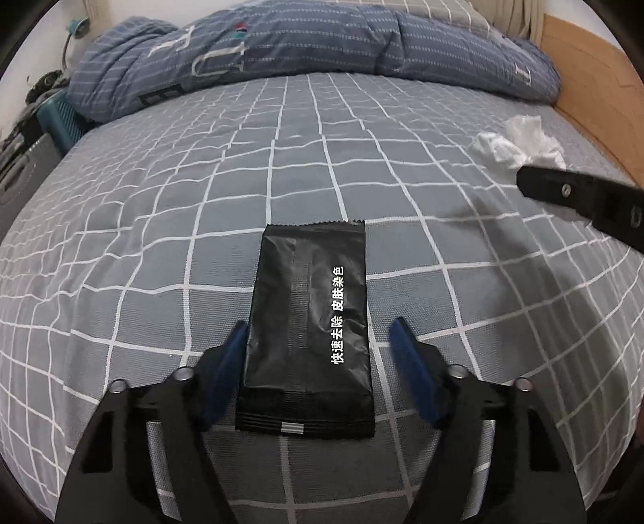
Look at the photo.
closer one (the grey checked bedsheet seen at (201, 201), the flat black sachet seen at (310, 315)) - the flat black sachet
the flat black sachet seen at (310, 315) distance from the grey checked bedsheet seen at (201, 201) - 12.1 cm
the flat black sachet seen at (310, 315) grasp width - 5.4 cm
